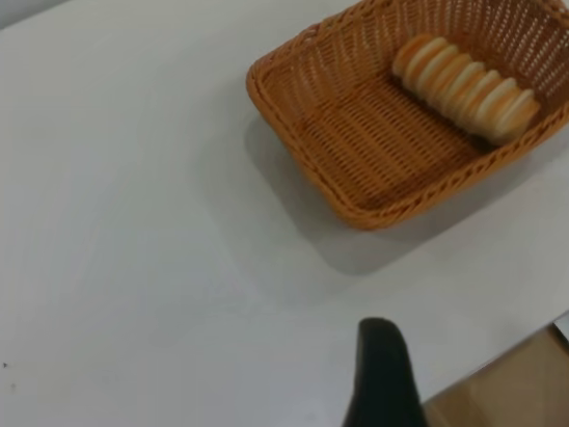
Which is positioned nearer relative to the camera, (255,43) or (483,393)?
(255,43)

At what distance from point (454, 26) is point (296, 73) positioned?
195 millimetres

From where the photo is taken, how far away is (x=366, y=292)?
22.15 inches

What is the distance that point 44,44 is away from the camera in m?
0.712

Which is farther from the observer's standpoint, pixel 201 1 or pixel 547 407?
pixel 547 407

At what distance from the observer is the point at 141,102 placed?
0.671 metres

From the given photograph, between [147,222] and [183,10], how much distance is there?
27.3cm

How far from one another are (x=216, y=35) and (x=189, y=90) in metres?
0.081

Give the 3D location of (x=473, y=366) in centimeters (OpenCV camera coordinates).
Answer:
(15.6, 12.6, 52.9)

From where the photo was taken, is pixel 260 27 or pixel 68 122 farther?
pixel 260 27

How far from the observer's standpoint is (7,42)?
2.345ft

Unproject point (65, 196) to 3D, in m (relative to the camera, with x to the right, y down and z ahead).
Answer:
(-0.212, -0.016, 0.618)

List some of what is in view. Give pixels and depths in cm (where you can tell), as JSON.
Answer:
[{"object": "basket", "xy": [292, 118]}, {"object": "bread", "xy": [468, 85], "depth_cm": 59.9}]

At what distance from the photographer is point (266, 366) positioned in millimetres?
534

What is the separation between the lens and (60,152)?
2.109 ft

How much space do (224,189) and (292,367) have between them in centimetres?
18.6

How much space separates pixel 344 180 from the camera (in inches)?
23.80

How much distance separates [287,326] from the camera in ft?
1.803
